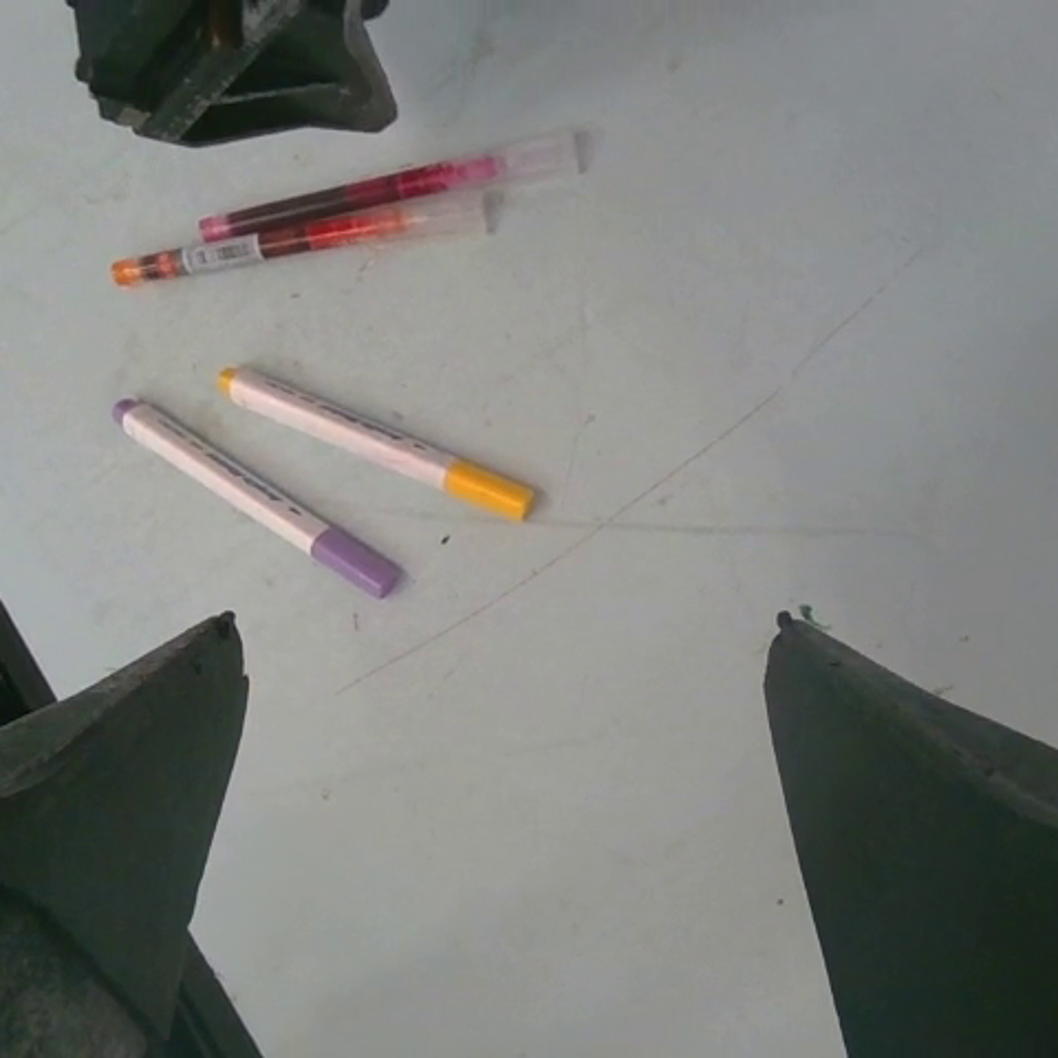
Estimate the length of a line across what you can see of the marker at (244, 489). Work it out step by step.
Actual span ≈ 12.4 cm
Edges: (114, 405), (393, 587)
Span in pixels = √((393 - 114)² + (587 - 405)²) = 333 px
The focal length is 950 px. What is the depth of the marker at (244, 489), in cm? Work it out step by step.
Depth = focal length · actual span / span in pixels = 950 · 12.4 / 333 = 35.4 cm
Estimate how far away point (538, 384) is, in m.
0.34
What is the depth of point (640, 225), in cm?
34.1
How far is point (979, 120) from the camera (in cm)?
32.9
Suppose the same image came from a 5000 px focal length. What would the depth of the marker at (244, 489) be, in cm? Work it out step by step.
Depth = focal length · actual span / span in pixels = 5000 · 12.4 / 333 = 186.2 cm
